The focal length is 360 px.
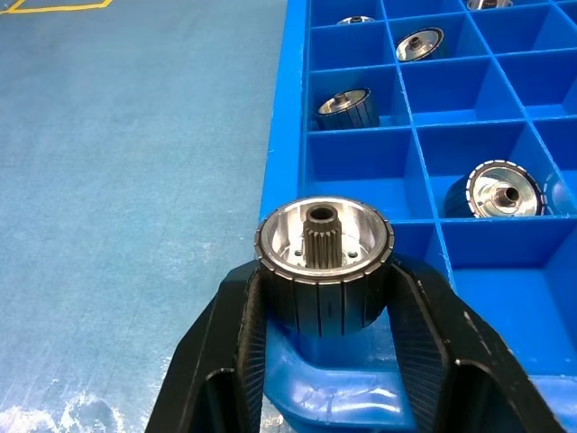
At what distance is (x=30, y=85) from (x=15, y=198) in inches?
6.23

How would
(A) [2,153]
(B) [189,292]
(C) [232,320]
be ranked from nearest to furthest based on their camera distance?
1. (C) [232,320]
2. (B) [189,292]
3. (A) [2,153]

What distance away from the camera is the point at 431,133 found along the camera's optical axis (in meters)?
0.18

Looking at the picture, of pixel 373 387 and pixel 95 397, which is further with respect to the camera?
pixel 95 397

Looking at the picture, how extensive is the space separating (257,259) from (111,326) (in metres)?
0.14

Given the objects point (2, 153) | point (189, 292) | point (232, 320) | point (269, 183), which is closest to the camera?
point (232, 320)

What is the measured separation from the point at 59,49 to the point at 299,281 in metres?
0.44

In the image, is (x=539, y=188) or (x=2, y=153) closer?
(x=539, y=188)

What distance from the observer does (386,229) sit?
0.309 ft

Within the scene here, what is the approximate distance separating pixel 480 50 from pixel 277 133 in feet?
0.48

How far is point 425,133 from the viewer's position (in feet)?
0.59

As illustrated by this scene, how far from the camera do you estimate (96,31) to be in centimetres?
39.6

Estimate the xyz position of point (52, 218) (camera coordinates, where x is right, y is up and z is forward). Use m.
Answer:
(-0.162, 0.000, 0.241)

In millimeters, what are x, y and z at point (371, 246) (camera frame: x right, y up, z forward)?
(22, -7, 94)

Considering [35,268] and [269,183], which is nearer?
[269,183]

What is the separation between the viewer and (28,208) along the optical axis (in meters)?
0.25

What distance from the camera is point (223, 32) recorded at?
36.0cm

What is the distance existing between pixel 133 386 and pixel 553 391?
0.17 meters

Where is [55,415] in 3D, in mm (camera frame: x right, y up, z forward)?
(-112, -94, 169)

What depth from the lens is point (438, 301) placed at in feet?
0.23

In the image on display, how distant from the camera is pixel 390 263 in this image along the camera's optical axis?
8.9 cm

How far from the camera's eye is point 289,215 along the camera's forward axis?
0.10 meters

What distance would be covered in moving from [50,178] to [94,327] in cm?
13.8
